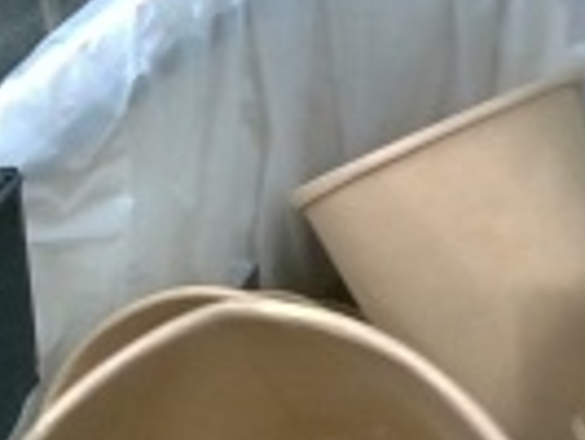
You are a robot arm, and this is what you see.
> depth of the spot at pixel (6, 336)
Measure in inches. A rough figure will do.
4 in
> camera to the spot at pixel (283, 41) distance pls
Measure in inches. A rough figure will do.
9 in
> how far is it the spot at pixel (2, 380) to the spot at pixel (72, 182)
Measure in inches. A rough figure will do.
4 in
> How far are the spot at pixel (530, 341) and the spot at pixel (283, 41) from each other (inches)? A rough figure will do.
3 in
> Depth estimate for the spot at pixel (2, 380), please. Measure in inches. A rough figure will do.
4 in
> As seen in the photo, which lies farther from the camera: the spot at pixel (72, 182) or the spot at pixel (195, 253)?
The spot at pixel (195, 253)
